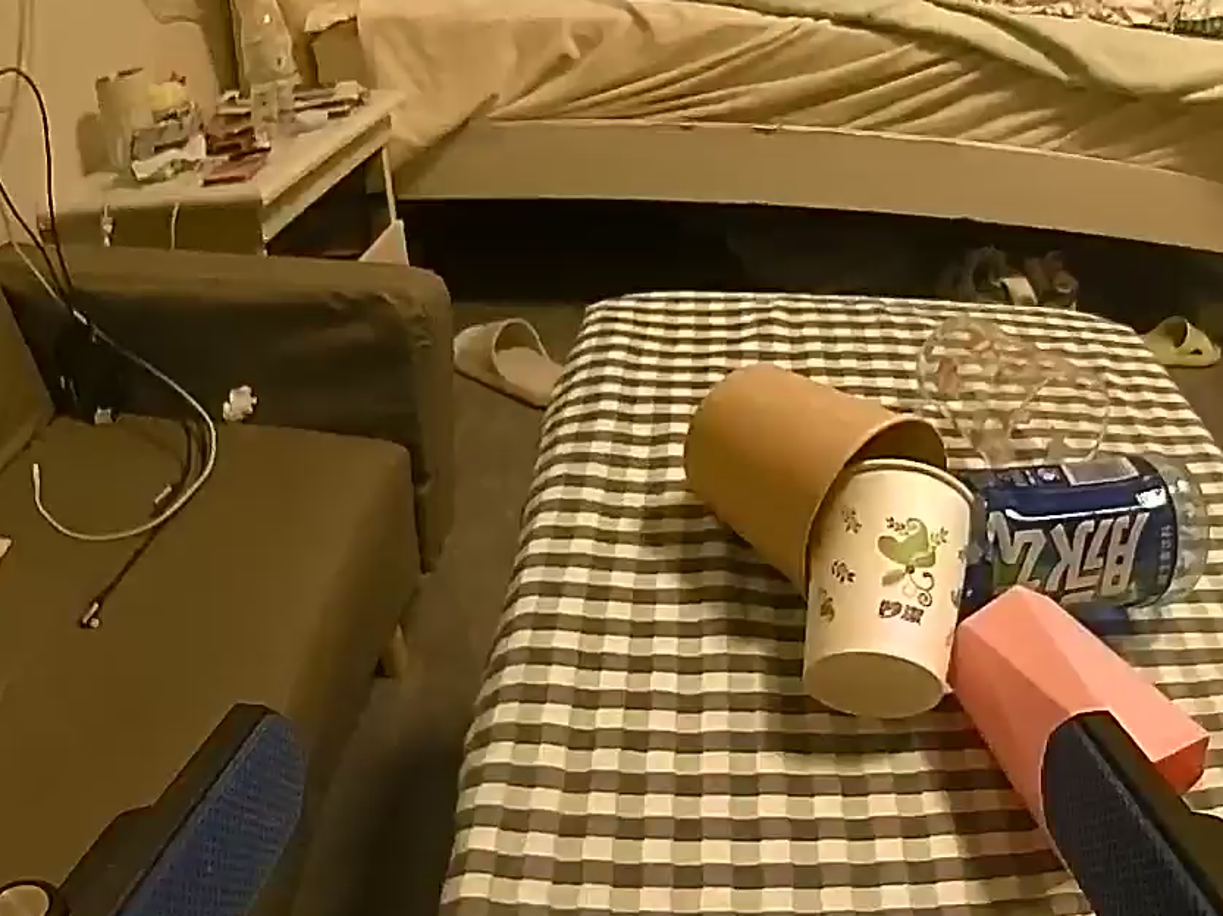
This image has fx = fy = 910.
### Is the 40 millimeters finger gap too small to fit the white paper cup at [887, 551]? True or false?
true

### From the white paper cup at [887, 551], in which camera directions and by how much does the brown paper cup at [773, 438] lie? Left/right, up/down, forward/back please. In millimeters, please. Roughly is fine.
left by 37 millimeters, up by 42 millimeters, forward by 43 millimeters

